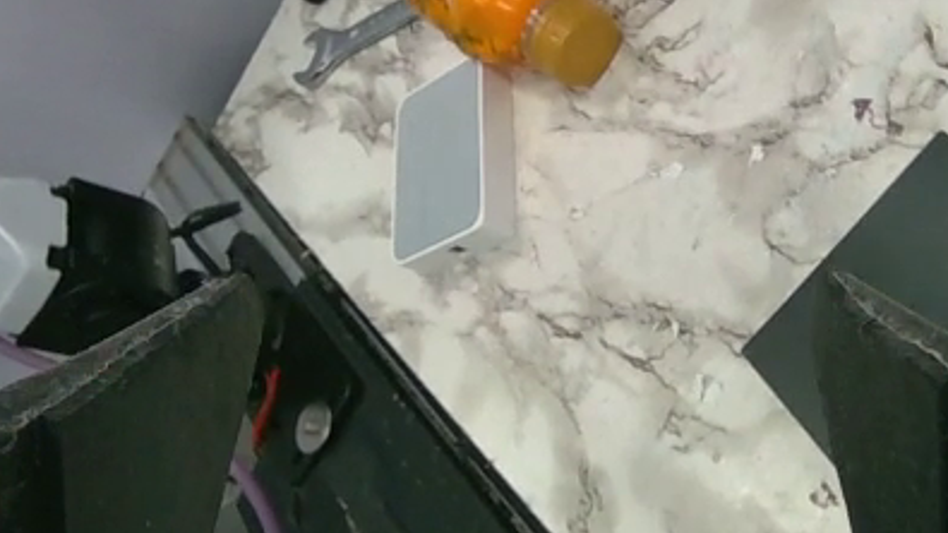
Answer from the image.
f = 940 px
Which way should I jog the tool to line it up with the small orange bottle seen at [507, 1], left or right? Confirmed: left.
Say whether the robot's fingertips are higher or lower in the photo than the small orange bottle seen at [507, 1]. In the photo, the robot's fingertips appear lower than the small orange bottle seen at [507, 1].
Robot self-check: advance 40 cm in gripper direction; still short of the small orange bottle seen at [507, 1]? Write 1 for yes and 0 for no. 0
